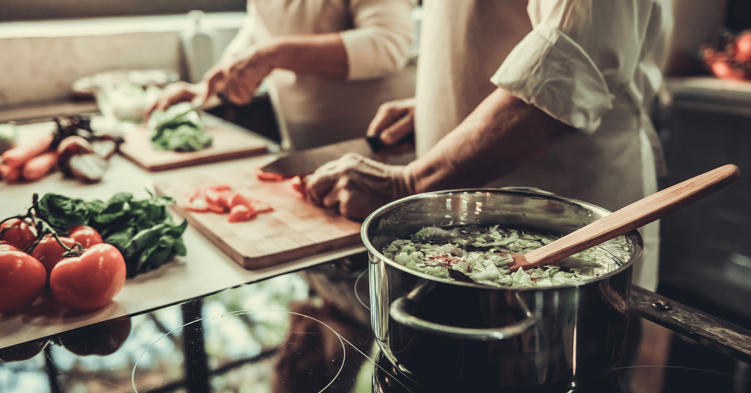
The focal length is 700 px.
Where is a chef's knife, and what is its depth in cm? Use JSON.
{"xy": [327, 155], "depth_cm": 100.2}
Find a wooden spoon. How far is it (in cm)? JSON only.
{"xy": [629, 219], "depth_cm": 51.9}
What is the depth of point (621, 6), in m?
0.681
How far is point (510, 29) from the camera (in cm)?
80.0
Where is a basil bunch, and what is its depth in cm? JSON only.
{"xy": [122, 225], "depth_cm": 76.1}
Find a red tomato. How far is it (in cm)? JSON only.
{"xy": [88, 277], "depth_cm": 63.8}
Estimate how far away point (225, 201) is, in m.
0.919
